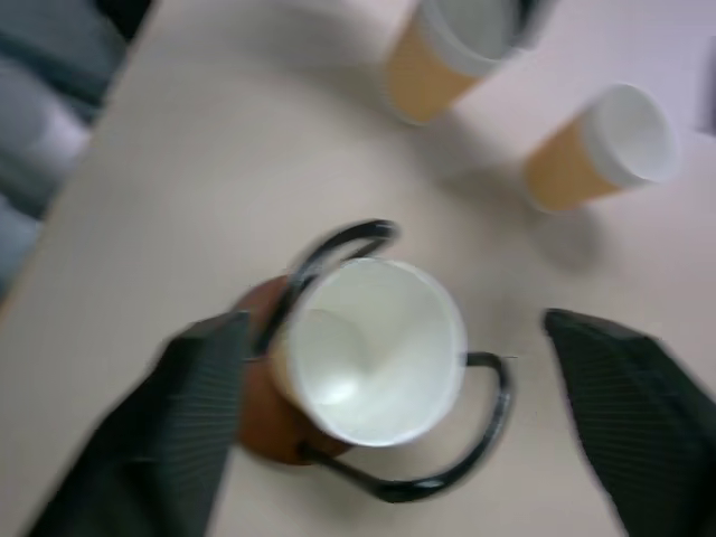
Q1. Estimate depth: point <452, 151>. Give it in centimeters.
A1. That's 33.9 cm.

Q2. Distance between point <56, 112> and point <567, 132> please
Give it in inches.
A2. They're about 17.3 in apart.

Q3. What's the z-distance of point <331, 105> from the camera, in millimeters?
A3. That's 308 mm.

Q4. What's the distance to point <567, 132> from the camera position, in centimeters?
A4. The camera is 30.5 cm from point <567, 132>.

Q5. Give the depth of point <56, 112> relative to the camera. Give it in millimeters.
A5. Somewhere near 407 mm.

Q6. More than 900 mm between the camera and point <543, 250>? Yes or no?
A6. No

